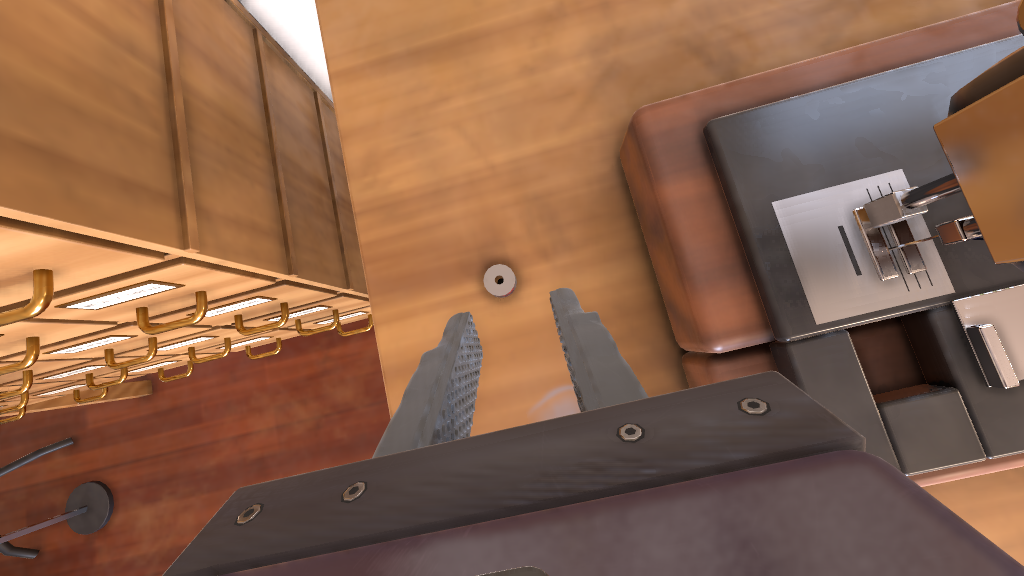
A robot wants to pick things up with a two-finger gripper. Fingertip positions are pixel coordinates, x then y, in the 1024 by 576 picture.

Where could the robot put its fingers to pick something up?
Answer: [[476, 302], [523, 259]]

